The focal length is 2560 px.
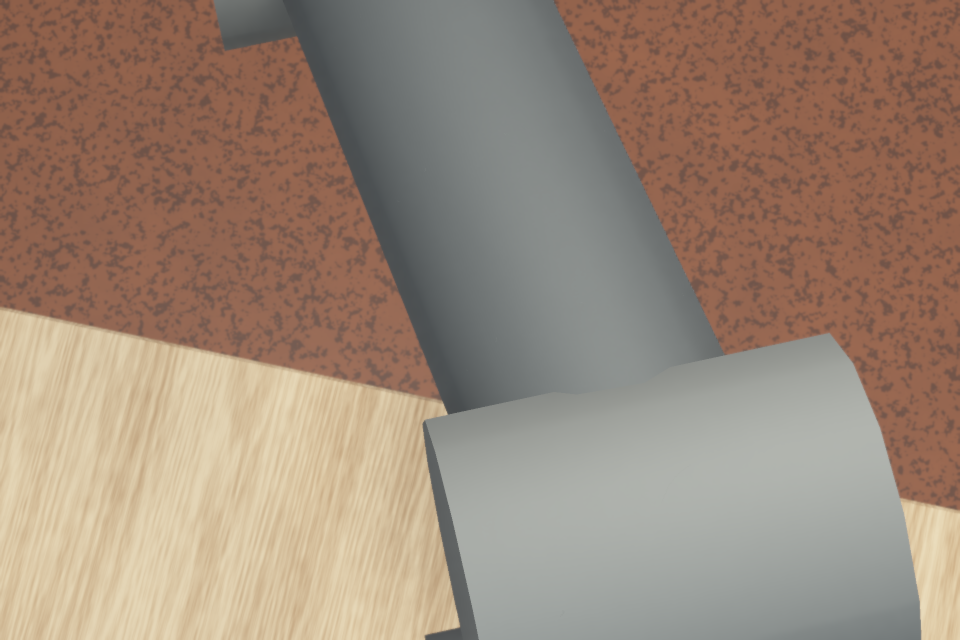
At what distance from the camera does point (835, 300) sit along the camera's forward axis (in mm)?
1886

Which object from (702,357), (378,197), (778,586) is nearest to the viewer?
(778,586)

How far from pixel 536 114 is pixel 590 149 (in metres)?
0.016

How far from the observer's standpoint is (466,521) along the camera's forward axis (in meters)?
0.546

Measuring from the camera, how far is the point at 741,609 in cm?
54.6

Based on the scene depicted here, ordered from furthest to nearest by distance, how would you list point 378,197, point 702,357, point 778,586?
point 378,197, point 702,357, point 778,586

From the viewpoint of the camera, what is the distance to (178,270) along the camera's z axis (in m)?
1.892

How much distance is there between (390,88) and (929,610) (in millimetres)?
548

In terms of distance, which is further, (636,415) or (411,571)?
(411,571)

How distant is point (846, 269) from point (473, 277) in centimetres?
131.9

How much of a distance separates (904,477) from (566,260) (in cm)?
128.6

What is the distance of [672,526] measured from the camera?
546 millimetres

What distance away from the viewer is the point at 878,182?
6.285 ft

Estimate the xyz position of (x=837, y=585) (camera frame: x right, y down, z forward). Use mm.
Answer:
(77, 57, 547)

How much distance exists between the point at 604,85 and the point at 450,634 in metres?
1.023

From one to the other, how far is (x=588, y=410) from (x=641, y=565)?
0.135ft

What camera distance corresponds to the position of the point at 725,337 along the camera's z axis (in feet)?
6.158

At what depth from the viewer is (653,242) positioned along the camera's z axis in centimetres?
61.2

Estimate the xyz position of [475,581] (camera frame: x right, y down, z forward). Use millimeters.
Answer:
(-1, 55, 542)

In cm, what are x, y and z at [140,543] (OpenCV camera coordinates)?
(-14.8, 9.8, 111.6)

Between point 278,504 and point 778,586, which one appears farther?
point 278,504

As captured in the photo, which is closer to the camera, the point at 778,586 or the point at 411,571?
the point at 778,586

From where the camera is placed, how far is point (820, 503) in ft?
1.796
